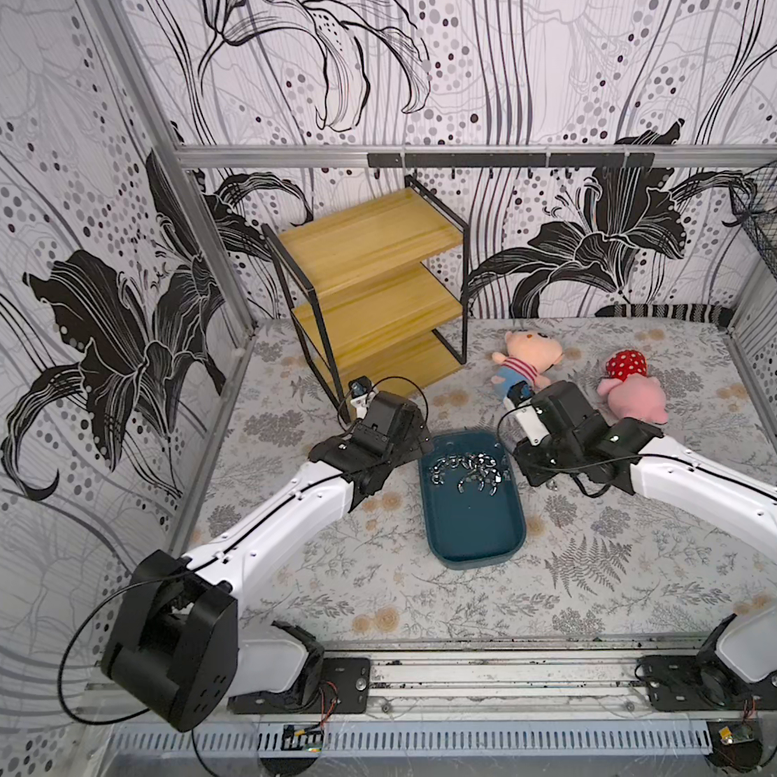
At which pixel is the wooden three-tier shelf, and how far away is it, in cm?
(378, 288), 107.1 cm
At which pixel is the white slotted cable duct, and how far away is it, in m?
(221, 737), 0.719 m
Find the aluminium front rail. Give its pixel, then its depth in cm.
(428, 683), 76.8 cm
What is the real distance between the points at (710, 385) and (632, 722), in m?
0.679
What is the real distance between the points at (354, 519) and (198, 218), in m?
0.667
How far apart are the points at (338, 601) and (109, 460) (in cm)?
42.5
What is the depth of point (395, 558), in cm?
88.1
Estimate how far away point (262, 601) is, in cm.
83.7
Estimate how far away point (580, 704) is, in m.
0.741
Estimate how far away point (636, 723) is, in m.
0.724
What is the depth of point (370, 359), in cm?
95.8
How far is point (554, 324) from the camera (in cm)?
123.3
